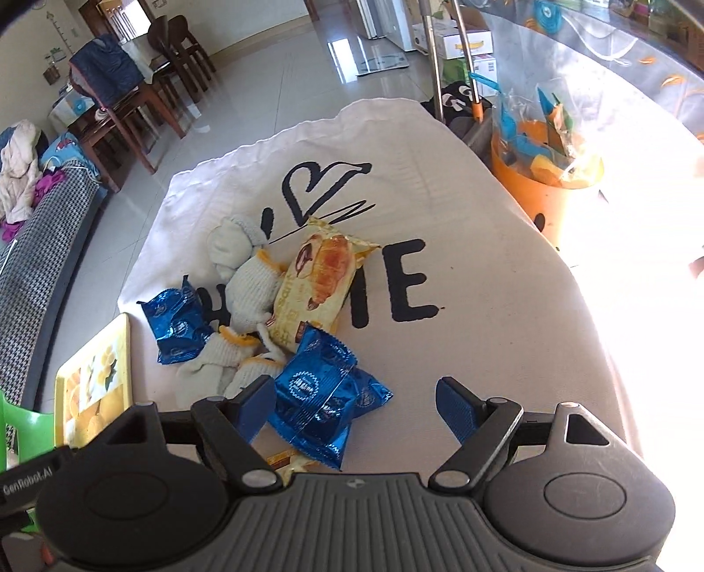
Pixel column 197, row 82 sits 203.7 cm from the camera.
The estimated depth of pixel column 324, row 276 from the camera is 27.1 cm.
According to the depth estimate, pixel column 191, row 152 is 131.0 cm from the camera.
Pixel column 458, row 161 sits 35.0 cm from the camera.
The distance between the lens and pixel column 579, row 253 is 54.8 cm.
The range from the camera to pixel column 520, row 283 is 27.5 cm.
